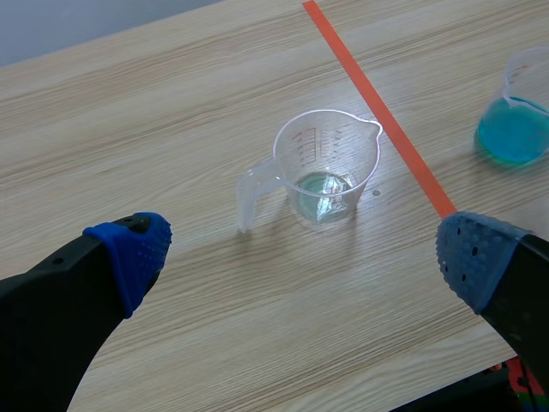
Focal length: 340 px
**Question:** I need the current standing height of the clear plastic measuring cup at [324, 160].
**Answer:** 3.4 in

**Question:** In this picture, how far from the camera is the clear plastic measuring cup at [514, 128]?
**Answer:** 13.1 in

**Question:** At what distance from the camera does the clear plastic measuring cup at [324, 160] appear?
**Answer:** 14.7 in

